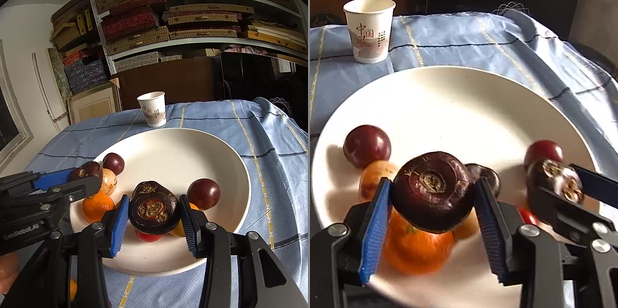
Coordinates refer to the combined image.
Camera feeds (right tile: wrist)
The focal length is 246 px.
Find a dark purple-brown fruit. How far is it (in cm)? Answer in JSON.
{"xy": [432, 200], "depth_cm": 11.2}
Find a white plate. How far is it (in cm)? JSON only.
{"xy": [456, 96], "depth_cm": 28.5}
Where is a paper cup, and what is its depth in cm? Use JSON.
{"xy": [369, 29], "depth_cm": 30.3}
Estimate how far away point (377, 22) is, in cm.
29.9
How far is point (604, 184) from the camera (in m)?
0.13
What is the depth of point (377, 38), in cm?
31.8
